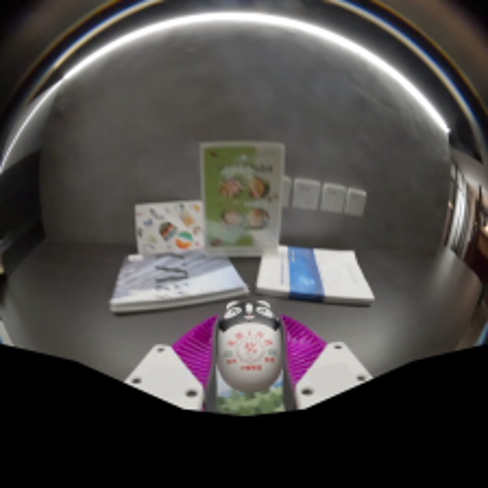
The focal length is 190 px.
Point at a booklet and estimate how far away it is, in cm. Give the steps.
Pixel: (240, 181)
Edge pixels: (203, 198), (279, 198)
Apparent span = 279 − 203 = 76 px
Physical span ≈ 20.2 cm
Distance = focal length × physical span ÷ apparent span = 190 × 20.2 ÷ 76 = 50.5 cm
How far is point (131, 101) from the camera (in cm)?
39.2
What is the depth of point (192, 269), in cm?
46.8
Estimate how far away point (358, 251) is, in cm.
65.6
